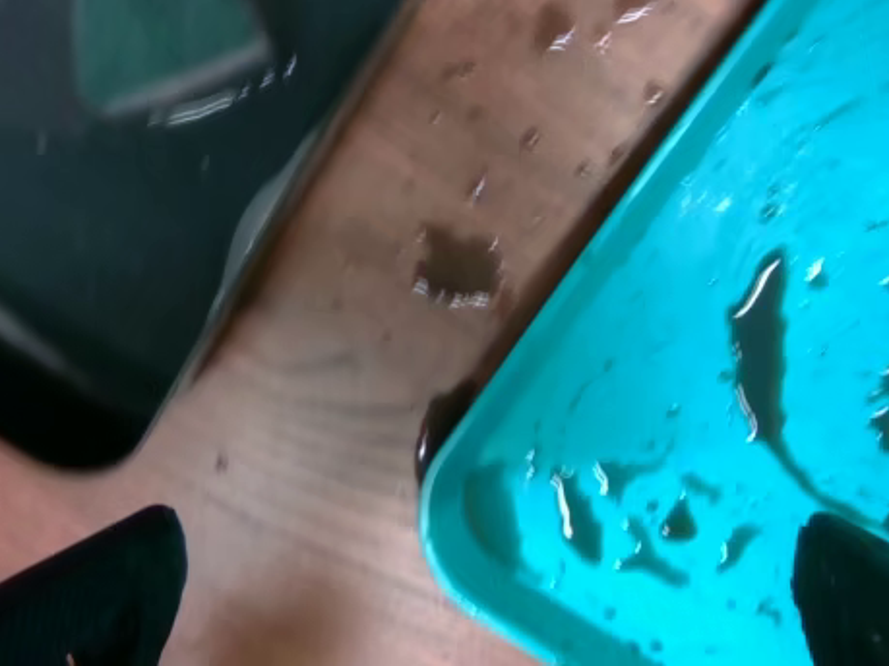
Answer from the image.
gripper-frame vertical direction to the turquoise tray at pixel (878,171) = Up.
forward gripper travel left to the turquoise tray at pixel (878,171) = 121 millimeters.
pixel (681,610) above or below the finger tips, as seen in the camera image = Below.
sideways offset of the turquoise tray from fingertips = Right: 119 millimeters.
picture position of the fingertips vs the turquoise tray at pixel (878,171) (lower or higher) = Lower.
